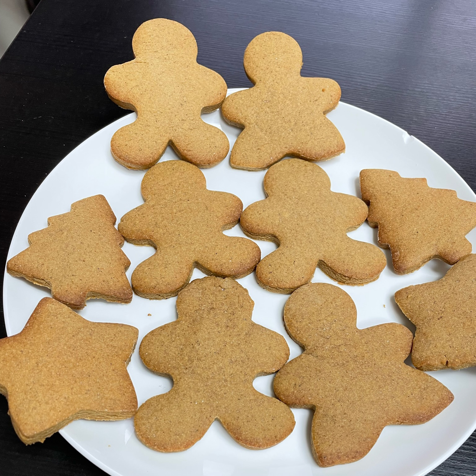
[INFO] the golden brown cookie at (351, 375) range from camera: 39 centimeters
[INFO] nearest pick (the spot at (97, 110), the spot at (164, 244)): the spot at (164, 244)
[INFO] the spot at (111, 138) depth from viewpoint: 45 centimeters
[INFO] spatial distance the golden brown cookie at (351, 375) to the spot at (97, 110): 26 centimeters
